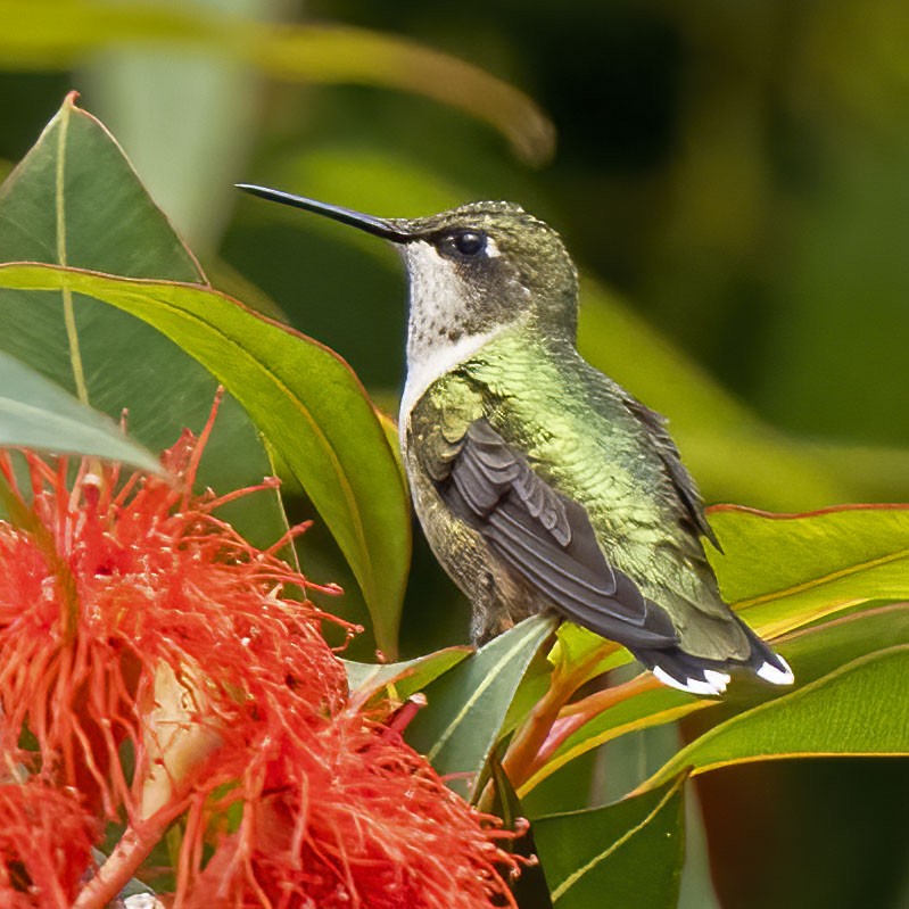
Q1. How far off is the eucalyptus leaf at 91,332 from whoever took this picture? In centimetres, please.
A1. 27.0cm

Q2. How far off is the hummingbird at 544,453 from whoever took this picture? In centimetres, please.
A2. 31.5cm

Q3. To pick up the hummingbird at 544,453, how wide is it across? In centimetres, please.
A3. 3.0cm

